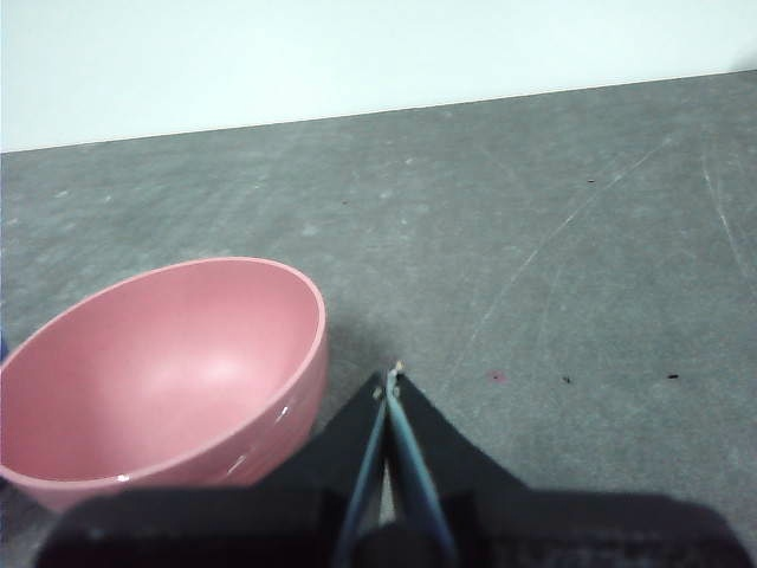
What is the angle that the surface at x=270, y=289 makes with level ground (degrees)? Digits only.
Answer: 72
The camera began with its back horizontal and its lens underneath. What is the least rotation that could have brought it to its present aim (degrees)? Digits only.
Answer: 56
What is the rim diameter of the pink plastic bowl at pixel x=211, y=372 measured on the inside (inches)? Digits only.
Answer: 5.6
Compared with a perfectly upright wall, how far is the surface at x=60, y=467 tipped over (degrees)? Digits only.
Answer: 26
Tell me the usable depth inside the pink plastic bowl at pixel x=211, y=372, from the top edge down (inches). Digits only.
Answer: 3.0
